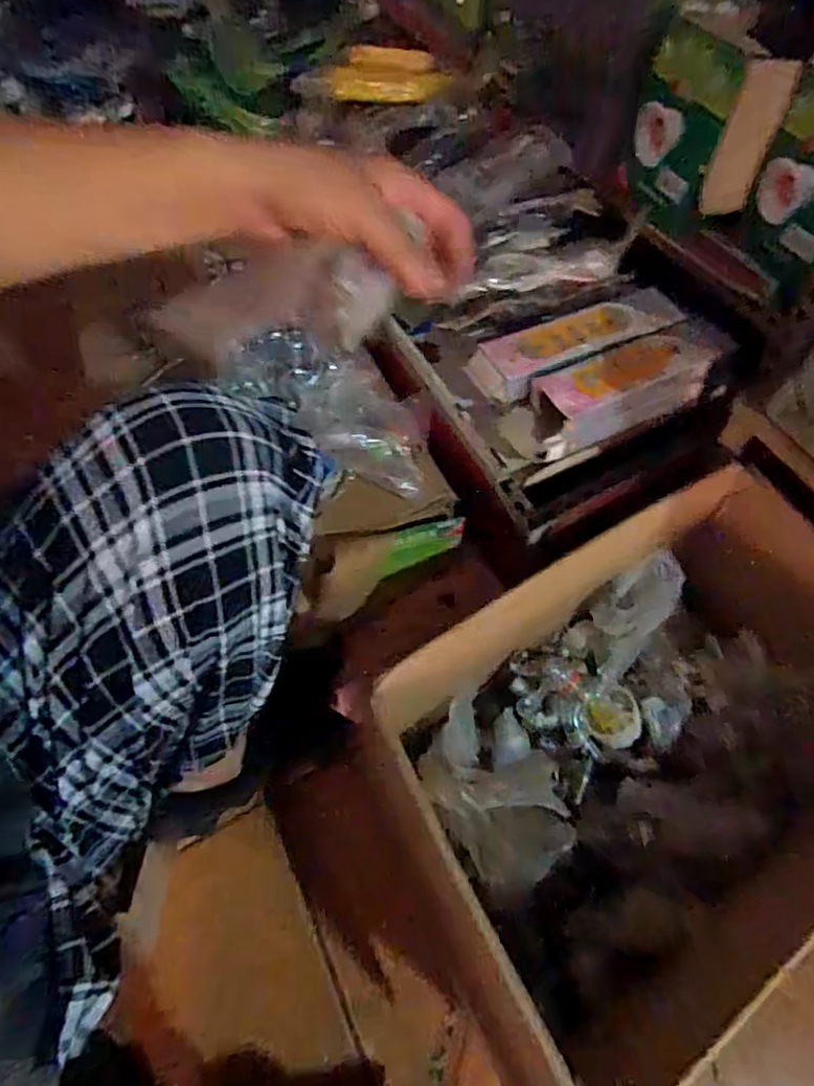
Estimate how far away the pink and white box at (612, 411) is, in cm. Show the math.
Opposite edges: (510, 447), (726, 340)
True span ≈ 24.3 cm
Apparent span = √((726 − 510)² + (447 − 340)²) = 241 px
Focal length ≈ 600 px
Depth = focal length × true span ÷ apparent span = 600 × 24.3 ÷ 241 = 60.5 cm
